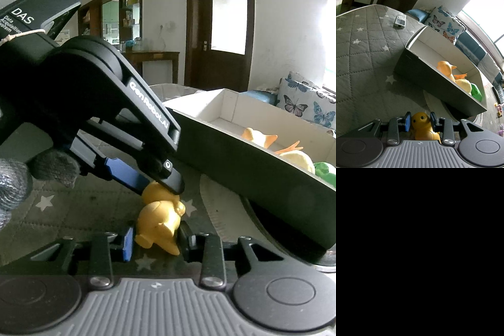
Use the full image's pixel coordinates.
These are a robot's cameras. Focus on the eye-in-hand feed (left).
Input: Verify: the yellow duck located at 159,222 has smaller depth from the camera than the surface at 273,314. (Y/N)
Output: N.
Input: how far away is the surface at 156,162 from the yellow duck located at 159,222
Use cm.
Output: 4.5
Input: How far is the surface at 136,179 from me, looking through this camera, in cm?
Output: 19.3
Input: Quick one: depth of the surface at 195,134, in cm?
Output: 23.9
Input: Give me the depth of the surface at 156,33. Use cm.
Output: 234.6
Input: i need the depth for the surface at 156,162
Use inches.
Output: 5.9
